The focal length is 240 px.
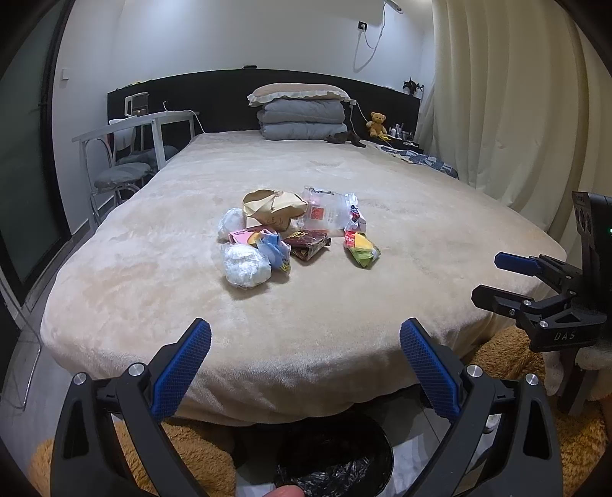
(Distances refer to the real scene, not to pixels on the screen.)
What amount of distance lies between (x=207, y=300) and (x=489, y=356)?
0.466 meters

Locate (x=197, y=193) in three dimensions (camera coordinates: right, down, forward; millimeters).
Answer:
(-229, -130, 442)

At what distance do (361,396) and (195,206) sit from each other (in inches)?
16.70

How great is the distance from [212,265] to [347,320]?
0.180m

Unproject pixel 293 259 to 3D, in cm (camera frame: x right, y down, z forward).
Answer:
(-1.8, 0.4, 32.0)

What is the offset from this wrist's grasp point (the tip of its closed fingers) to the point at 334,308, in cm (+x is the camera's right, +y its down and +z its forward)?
(3.0, 2.5, 12.9)

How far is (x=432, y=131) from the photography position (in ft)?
5.864

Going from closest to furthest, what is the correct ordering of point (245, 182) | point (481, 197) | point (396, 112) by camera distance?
point (245, 182) → point (481, 197) → point (396, 112)

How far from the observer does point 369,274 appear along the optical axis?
12.56 inches

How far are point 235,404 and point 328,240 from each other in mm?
249

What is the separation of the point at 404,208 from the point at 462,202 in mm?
356

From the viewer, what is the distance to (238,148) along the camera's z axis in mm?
1023

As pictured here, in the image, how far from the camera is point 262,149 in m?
0.992

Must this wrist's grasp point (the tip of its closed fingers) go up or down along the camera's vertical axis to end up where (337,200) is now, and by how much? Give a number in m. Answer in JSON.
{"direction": "up", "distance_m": 0.123}

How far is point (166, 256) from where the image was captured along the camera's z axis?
288 mm

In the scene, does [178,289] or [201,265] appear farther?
[201,265]

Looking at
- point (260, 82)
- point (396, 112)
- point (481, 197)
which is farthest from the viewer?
point (396, 112)

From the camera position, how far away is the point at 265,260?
25.9 centimetres

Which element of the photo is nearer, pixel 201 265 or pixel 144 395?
pixel 144 395

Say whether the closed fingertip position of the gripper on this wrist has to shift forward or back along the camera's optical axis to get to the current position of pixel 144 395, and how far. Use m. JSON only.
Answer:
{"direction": "back", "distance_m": 0.074}

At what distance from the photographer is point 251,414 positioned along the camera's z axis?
0.734ft

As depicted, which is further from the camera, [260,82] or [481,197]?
[260,82]

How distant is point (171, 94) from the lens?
1357 millimetres

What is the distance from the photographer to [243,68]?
1438mm

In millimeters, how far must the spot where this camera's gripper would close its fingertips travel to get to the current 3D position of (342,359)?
125

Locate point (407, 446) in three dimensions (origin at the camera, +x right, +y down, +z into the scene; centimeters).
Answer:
(27.8, 53.0, 45.1)

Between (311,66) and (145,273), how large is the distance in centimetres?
214.1
